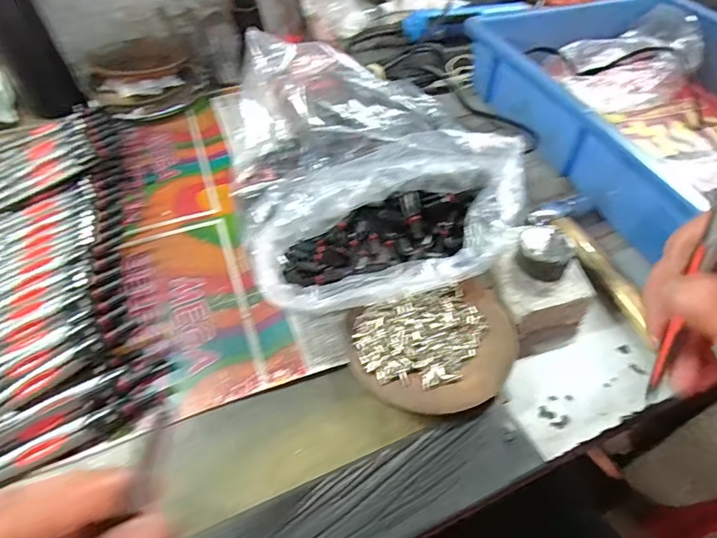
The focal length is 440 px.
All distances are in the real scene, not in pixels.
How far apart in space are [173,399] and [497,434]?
20.6 centimetres

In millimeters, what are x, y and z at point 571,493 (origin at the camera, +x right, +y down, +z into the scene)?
(292, 308, 609)

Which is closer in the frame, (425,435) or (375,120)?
(425,435)

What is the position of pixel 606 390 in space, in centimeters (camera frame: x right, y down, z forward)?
(16.6, 8.1, 29.7)

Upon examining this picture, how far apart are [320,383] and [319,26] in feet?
1.499

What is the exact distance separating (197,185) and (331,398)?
10.31 inches

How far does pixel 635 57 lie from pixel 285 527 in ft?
2.151

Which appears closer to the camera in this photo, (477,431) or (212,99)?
(477,431)

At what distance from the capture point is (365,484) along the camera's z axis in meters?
0.251

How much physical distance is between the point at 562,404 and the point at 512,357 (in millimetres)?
44

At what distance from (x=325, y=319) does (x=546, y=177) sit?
275 mm

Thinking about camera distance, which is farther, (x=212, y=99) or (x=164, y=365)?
(x=212, y=99)

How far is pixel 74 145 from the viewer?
1.368 feet

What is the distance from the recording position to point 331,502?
0.245m

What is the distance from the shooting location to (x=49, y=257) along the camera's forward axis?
1.137 ft

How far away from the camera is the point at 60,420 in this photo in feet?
0.904

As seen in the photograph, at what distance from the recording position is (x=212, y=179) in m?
0.442

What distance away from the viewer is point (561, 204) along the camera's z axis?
0.401m

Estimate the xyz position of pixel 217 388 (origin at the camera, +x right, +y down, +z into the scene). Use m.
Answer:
(-0.095, 0.080, 0.299)

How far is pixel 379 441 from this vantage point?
277mm

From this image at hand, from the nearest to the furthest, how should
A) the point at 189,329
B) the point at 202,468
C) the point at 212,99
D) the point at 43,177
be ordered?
1. the point at 202,468
2. the point at 189,329
3. the point at 43,177
4. the point at 212,99

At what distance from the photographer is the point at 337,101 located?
40.6 centimetres

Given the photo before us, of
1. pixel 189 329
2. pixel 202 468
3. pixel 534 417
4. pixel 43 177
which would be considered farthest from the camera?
pixel 43 177
